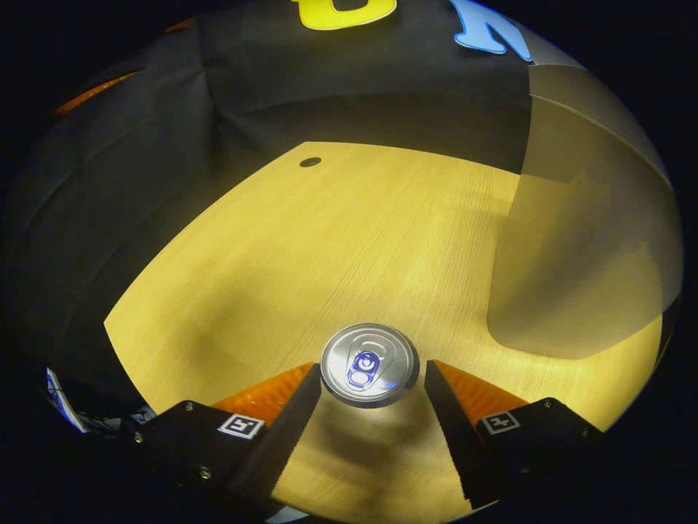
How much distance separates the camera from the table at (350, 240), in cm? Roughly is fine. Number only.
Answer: 32
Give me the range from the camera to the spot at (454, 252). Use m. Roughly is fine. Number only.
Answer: 0.28
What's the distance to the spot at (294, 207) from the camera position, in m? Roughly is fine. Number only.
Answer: 0.39
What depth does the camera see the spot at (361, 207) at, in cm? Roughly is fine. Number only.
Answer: 36
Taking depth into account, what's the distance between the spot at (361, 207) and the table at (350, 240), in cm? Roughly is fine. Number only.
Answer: 8
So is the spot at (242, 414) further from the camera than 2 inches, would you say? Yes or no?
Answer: yes
